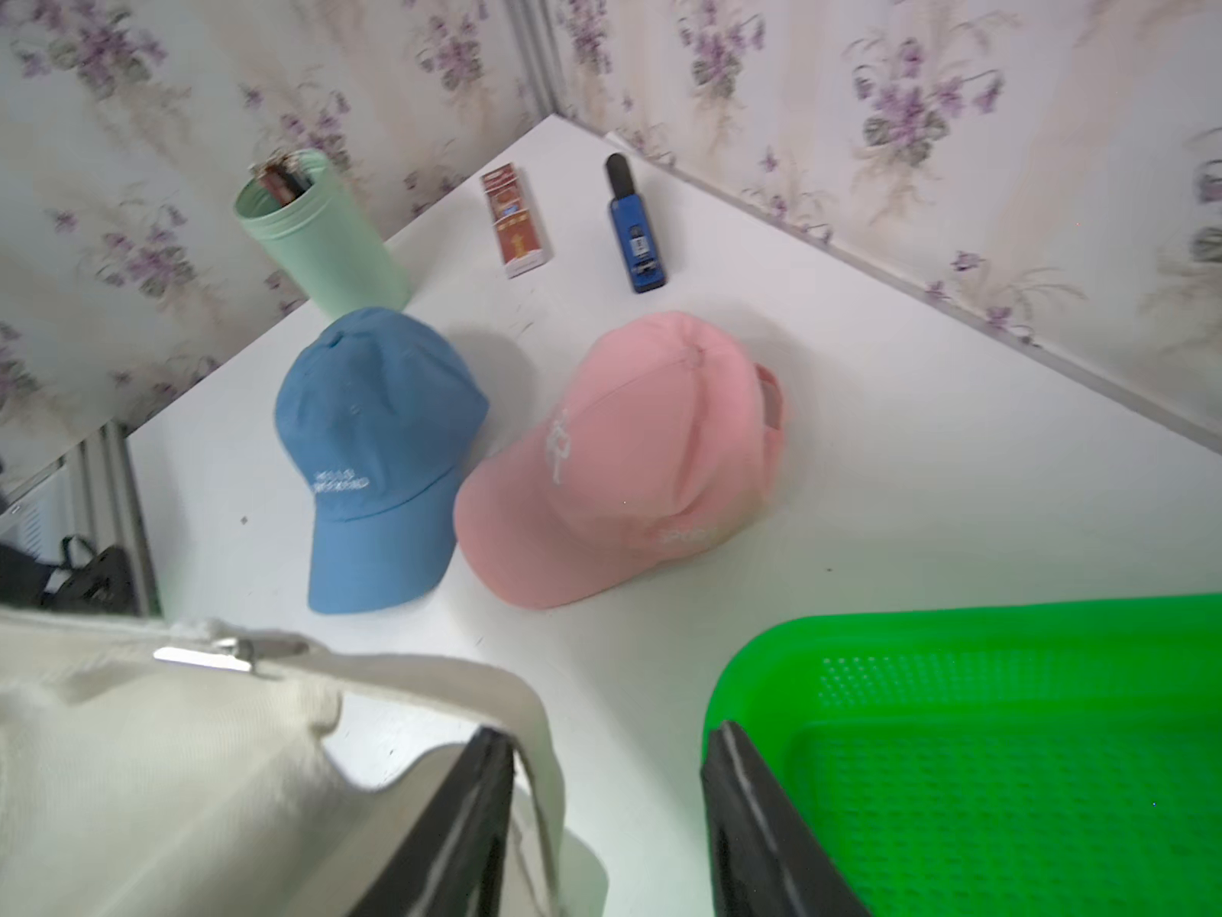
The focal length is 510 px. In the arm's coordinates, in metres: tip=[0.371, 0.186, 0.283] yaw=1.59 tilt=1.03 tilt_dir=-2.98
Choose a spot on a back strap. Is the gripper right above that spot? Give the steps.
Back strap: at (536, 715)
Going straight down, the gripper lands at: (702, 781)
Gap right in the image ~ -0.017 m
Gap up in the image ~ 0.007 m
Image right, in the arm's axes = (cos(yaw), sin(yaw)) = (cos(1.59), sin(1.59)) = (-0.019, 1.000)
Image up, in the arm's axes = (-sin(yaw), cos(yaw)) = (-1.000, -0.019)
Move = gap right * image right + gap up * image up = -0.017 * (-0.019, 1.000) + 0.007 * (-1.000, -0.019) = (-0.007, -0.017) m
Target = tip + move = (0.371, 0.186) + (-0.007, -0.017) = (0.364, 0.169) m
Distance to move = sqrt((-0.007)**2 + (-0.017)**2) = 0.018 m
Lined up (within 0.02 m)? 0.018 < 0.02, so yes
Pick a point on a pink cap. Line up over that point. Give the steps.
Pink cap: at (624, 468)
Going straight down, the gripper lands at: (702, 781)
Gap right in the image ~ -0.031 m
Gap up in the image ~ 0.170 m
Image right, in the arm's axes = (cos(yaw), sin(yaw)) = (cos(1.59), sin(1.59)) = (-0.019, 1.000)
Image up, in the arm's axes = (-sin(yaw), cos(yaw)) = (-1.000, -0.019)
Move = gap right * image right + gap up * image up = -0.031 * (-0.019, 1.000) + 0.170 * (-1.000, -0.019) = (-0.169, -0.034) m
Target = tip + move = (0.371, 0.186) + (-0.169, -0.034) = (0.202, 0.152) m
Distance to move = sqrt((-0.169)**2 + (-0.034)**2) = 0.172 m
Lined up before the move (within 0.02 m)? 0.172 >= 0.02, so no
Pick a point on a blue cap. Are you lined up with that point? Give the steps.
Blue cap: at (370, 444)
Going straight down, the gripper lands at: (702, 781)
Gap right in the image ~ -0.238 m
Gap up in the image ~ 0.216 m
Image right, in the arm's axes = (cos(yaw), sin(yaw)) = (cos(1.59), sin(1.59)) = (-0.019, 1.000)
Image up, in the arm's axes = (-sin(yaw), cos(yaw)) = (-1.000, -0.019)
Move = gap right * image right + gap up * image up = -0.238 * (-0.019, 1.000) + 0.216 * (-1.000, -0.019) = (-0.211, -0.242) m
Target = tip + move = (0.371, 0.186) + (-0.211, -0.242) = (0.160, -0.056) m
Distance to move = sqrt((-0.211)**2 + (-0.242)**2) = 0.321 m
Lined up (within 0.02 m)? 0.321 >= 0.02, so no
